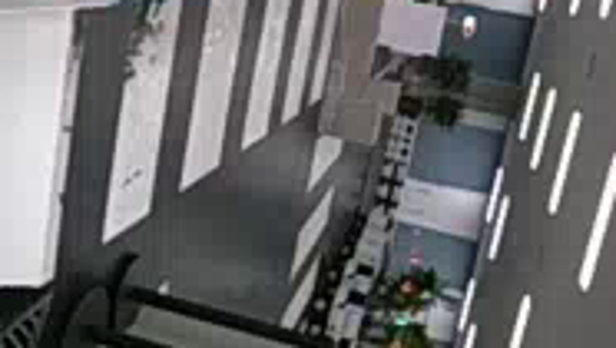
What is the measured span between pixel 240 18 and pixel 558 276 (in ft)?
17.327

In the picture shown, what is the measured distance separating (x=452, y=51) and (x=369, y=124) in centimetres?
574.2

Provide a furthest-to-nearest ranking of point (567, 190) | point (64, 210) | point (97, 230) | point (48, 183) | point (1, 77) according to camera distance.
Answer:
point (567, 190) > point (97, 230) > point (64, 210) > point (48, 183) > point (1, 77)

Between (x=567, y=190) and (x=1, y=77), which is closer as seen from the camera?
(x=1, y=77)

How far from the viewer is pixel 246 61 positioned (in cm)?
387.0

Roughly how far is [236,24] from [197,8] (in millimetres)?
570

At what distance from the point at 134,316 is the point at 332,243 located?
7.313 m

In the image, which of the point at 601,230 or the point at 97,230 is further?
the point at 601,230

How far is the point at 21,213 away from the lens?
0.631 m

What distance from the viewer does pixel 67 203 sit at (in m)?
2.319

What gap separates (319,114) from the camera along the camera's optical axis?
6642 millimetres

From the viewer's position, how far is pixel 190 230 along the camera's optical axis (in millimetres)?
3679

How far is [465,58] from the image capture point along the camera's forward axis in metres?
12.045

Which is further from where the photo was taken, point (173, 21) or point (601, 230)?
point (601, 230)

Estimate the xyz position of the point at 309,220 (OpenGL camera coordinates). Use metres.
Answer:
(0.017, -0.473, -7.614)

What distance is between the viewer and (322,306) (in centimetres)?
969.9

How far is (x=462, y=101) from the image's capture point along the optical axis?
1204.2 cm

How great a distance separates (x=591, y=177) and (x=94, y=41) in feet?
19.746

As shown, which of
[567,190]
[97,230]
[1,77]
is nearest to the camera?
[1,77]

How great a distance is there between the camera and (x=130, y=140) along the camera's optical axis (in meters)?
2.667

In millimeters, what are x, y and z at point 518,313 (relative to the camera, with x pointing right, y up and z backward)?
(2620, -1719, -9140)

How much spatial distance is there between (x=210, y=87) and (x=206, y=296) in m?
1.488

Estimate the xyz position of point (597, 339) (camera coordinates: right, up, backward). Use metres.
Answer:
(2.262, -1.285, -5.733)
